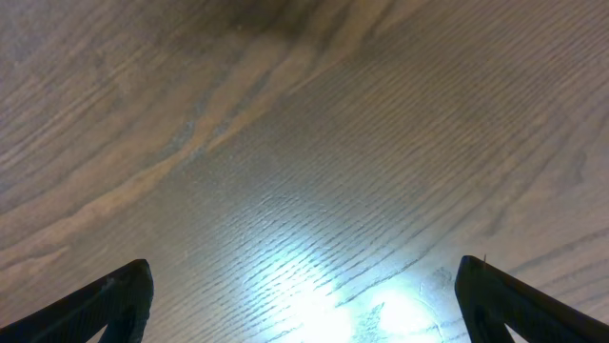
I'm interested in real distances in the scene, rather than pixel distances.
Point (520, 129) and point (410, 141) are 8 cm apart.
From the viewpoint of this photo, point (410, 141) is 23 cm away.
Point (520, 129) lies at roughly 23 cm from the camera.
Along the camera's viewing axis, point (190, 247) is 25 cm out.
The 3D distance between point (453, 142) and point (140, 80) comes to 24 cm.
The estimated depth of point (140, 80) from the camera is 23 cm.
